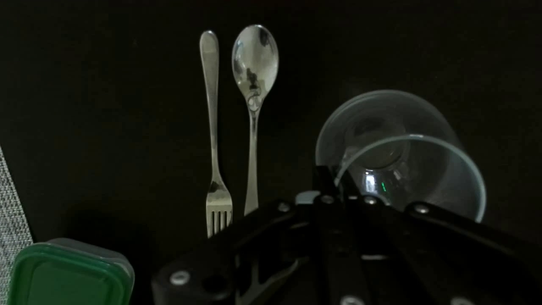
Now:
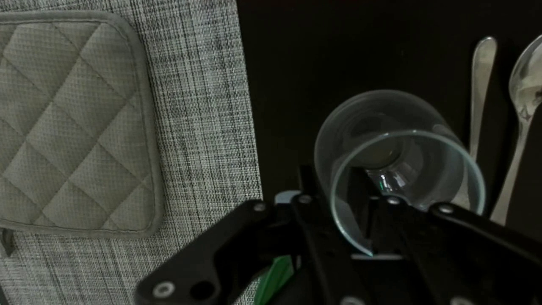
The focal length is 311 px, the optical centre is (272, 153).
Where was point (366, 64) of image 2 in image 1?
[98, 50]
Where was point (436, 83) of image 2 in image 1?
[171, 73]
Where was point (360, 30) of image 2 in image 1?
[85, 13]
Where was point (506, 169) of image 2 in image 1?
[249, 158]
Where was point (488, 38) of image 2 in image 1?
[209, 31]
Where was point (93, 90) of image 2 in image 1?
out of view
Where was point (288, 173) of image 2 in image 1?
[39, 165]
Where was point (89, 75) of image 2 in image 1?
out of view
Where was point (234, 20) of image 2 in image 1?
out of view
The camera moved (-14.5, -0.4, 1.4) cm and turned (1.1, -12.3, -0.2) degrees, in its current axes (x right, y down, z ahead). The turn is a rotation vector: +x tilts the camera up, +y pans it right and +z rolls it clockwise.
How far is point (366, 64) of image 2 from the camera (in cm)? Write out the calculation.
Same point in image 1: (98, 50)
Lens distortion: small
Corrected for the turn = (98, 50) rotated by (-1.1, 12.3, 0.2) degrees = (178, 65)
Parallax in x = 178 − 366 = -188 px
Pixels from centre = 178 − 272 = -94 px
Depth = (focal length × move right − pixels from centre × move ahead) ÷ parallax = (311 × (-14.5) − (-94) × 1.4) ÷ (-188) = (-4509.5 − (-131.6)) ÷ (-188) = -4377.9 ÷ (-188) = 23.3 cm
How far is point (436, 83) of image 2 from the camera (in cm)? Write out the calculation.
Same point in image 1: (171, 73)
Lens distortion: small
Corrected for the turn = (171, 73) rotated by (-1.1, 12.3, 0.2) degrees = (242, 82)
Parallax in x = 242 − 436 = -194 px
Pixels from centre = 242 − 272 = -30 px
Depth = (focal length × move right − pixels from centre × move ahead) ÷ parallax = (311 × (-14.5) − (-30) × 1.4) ÷ (-194) = (-4509.5 − (-42)) ÷ (-194) = -4467.5 ÷ (-194) = 23.0 cm
